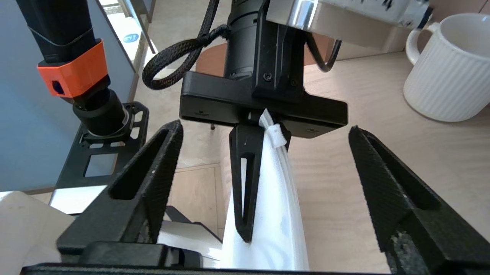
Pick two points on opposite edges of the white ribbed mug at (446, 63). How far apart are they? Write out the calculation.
True size ≈ 12.2 cm
Edge pixels: (446, 17), (446, 121)
Apparent size = 121 - 17 = 104 px
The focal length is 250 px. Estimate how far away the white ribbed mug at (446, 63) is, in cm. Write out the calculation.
Depth = focal length · true size / apparent size = 250 · 12.2 / 104 = 29.3 cm
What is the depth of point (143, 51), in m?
1.84
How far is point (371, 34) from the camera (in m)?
0.08
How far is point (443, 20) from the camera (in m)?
0.28
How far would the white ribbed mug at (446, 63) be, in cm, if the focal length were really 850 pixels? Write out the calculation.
Depth = focal length · true size / apparent size = 850 · 12.2 / 104 = 99.7 cm
